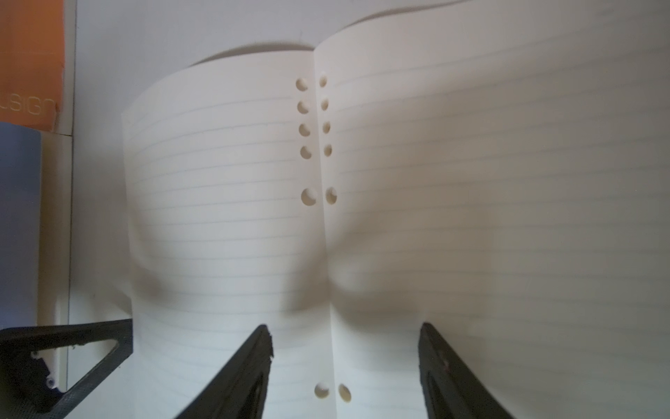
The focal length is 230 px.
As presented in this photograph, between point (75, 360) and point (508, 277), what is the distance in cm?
30.8

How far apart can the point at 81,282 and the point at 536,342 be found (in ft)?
0.95

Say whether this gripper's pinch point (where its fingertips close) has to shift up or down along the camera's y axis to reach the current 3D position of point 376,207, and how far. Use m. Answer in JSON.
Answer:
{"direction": "up", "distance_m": 0.051}

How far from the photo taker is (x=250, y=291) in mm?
130

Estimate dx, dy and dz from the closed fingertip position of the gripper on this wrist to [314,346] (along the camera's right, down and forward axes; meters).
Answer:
(-0.012, 0.016, 0.025)

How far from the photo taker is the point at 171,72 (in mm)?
141

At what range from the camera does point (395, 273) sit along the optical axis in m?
0.10

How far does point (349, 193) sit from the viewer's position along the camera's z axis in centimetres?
11.0

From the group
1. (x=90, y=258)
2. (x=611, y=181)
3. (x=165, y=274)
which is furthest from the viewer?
(x=90, y=258)

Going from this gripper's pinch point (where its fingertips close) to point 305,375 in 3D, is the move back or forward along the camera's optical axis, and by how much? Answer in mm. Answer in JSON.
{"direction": "forward", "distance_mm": 27}

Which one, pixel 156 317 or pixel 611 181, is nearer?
pixel 611 181

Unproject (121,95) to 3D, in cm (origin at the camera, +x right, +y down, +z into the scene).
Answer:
(-14.5, -7.0, 15.7)

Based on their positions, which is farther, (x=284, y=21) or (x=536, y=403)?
(x=284, y=21)

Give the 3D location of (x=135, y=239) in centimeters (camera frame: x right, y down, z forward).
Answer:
(-13.4, 2.0, 15.6)

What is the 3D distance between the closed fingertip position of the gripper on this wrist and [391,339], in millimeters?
28

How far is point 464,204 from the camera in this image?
9.4cm

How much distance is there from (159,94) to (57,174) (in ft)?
0.40

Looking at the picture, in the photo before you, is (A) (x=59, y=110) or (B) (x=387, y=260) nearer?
(B) (x=387, y=260)

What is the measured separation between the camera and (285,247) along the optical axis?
0.12m

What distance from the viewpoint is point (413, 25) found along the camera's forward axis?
97 mm

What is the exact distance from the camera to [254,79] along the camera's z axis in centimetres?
12.2

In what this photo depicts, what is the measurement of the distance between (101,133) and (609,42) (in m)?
0.27

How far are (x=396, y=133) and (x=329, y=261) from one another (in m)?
0.06

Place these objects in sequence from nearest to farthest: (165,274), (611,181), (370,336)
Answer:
(611,181), (370,336), (165,274)

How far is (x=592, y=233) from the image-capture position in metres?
0.08

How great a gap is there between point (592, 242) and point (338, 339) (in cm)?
10.7

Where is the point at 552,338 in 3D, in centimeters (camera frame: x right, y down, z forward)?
(8.0, 4.6, 8.7)
